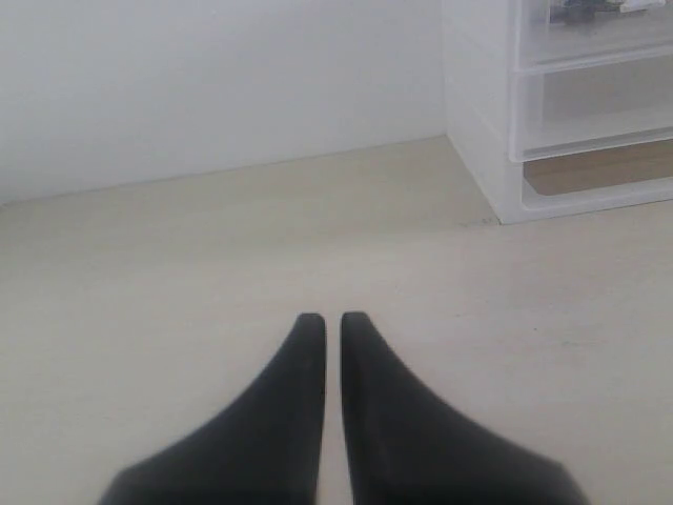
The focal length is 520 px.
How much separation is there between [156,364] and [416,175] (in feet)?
1.007

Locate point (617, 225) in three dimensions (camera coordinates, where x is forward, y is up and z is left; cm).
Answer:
(40.5, 0.3, -21.9)

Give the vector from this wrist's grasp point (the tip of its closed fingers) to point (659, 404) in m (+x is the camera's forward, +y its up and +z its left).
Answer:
(0.150, -0.058, -0.166)

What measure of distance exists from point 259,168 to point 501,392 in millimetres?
393

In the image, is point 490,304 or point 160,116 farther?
point 160,116

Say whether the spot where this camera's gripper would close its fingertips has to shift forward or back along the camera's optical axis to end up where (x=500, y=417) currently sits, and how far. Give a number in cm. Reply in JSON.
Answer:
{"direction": "forward", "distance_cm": 15.5}

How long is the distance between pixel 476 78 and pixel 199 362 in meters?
0.322

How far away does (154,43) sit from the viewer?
531mm

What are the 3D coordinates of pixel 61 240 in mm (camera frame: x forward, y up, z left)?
(517, -11, 270)

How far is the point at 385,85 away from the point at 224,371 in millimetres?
364

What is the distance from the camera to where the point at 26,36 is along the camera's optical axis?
1.714 ft

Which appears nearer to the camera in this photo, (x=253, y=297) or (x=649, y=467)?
(x=649, y=467)

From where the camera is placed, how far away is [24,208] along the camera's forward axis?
23.47 inches

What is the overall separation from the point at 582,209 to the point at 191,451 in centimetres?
42.1

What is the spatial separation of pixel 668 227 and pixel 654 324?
0.117m

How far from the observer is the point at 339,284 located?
0.391 m

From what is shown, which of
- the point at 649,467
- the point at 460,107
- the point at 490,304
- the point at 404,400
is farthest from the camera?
the point at 460,107

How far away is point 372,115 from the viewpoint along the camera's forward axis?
1.914 ft

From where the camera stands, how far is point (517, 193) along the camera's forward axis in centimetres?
41.3

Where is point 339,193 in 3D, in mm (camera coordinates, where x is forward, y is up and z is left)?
(518, 36, -5)

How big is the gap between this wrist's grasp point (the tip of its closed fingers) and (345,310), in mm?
250

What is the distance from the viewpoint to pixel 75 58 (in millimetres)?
534

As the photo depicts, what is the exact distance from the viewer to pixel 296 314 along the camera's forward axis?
372mm

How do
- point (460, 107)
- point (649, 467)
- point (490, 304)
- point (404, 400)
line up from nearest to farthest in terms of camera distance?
point (404, 400) → point (649, 467) → point (490, 304) → point (460, 107)

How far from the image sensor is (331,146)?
1.970 feet

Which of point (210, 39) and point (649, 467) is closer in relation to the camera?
point (649, 467)

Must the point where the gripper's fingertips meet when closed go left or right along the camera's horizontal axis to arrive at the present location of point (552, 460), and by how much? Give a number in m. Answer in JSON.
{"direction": "right", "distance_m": 0.104}
